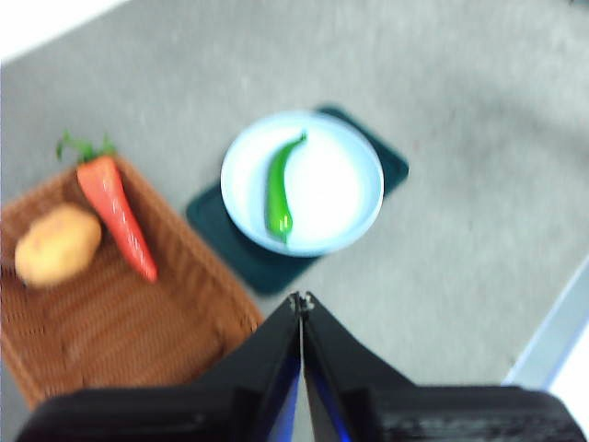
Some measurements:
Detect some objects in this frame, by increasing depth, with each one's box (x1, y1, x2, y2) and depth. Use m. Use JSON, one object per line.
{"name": "brown potato", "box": [15, 204, 101, 287], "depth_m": 0.419}
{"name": "brown woven basket", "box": [1, 157, 261, 407], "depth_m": 0.438}
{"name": "red carrot", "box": [56, 132, 157, 283], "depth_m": 0.447}
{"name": "dark green tray", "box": [186, 106, 409, 294], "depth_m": 0.486}
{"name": "green chili pepper", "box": [266, 132, 306, 243], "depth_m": 0.495}
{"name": "white plate", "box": [221, 111, 384, 257], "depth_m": 0.552}

